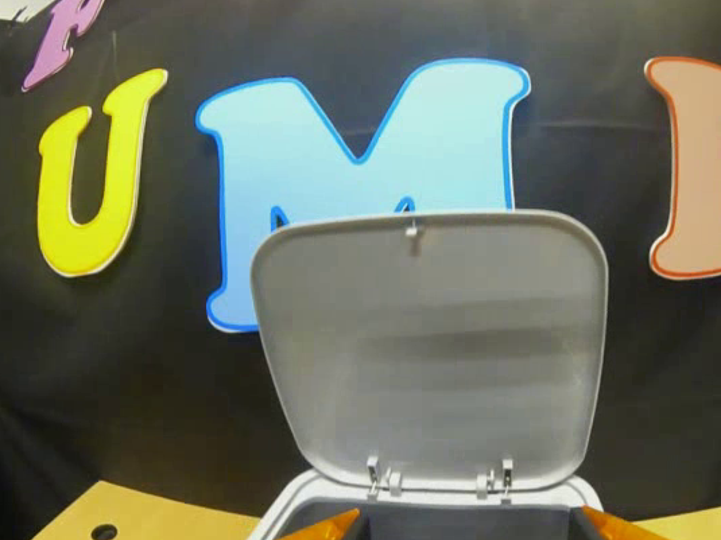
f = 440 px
**How far is the spot at (185, 515) from where the picture was taken? Answer in centimetres.**
~52.6 cm

**How far is the spot at (520, 399) from where the picture was taken? Answer in centimetres.**
~21.1 cm

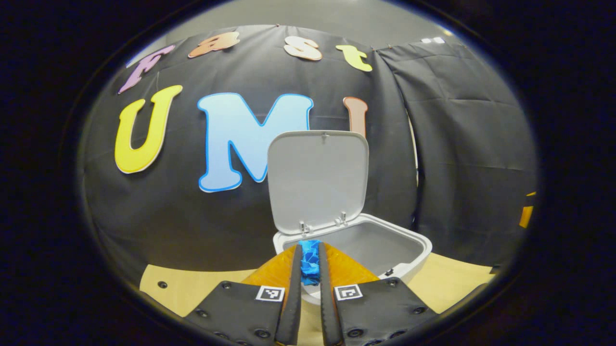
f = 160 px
**How far is the spot at (377, 143) from where the picture was taken? Answer in centimetres.**
~64.8 cm

**How far is the spot at (313, 197) from where the picture was taken? Answer in centimetres.**
~29.8 cm

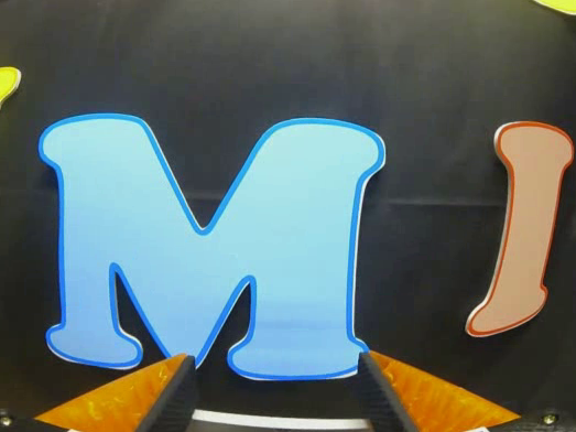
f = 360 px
**How far is the spot at (503, 8) from where the picture was taken? Answer in centimetres.**
~33.3 cm

**How far is the spot at (144, 234) from where the picture was taken? Answer in centimetres.**
~29.7 cm

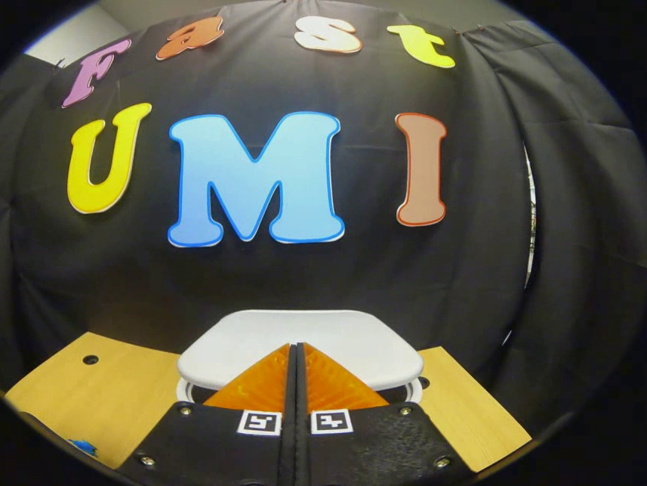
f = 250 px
**How far is the spot at (204, 82) from where the picture was taken? Answer in centimetres.**
~37.2 cm

**How far is the spot at (432, 245) from where the picture was taken? Answer in centimetres.**
~53.8 cm

